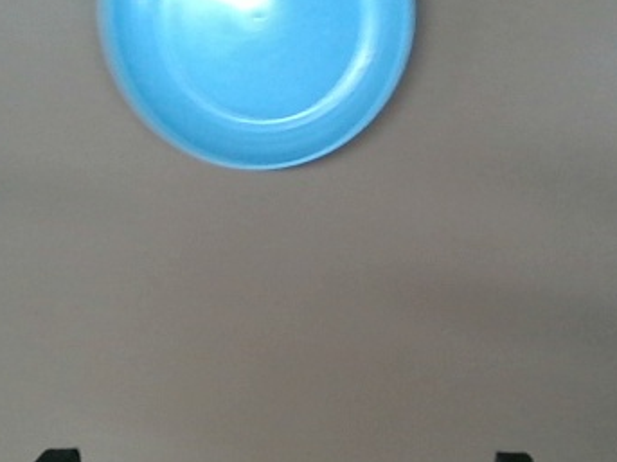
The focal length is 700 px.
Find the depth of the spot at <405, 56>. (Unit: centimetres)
That's 44.8cm.

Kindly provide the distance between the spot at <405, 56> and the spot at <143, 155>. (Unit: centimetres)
About 19.7cm.

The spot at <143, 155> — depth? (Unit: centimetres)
Estimated at 50.0cm.

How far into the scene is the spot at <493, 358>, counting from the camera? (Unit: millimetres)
Around 515mm.

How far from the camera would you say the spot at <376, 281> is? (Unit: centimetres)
50.8cm or so.

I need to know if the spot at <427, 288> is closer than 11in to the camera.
no

